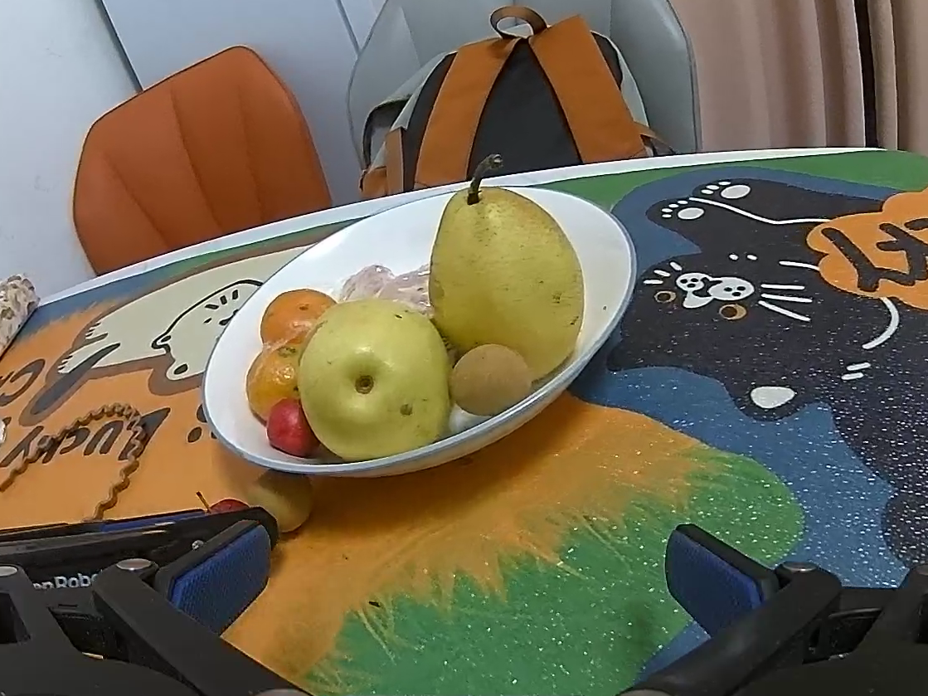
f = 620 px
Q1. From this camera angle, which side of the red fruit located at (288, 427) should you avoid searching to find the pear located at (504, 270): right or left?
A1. Left.

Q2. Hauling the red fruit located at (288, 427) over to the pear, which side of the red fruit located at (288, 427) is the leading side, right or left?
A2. Right.

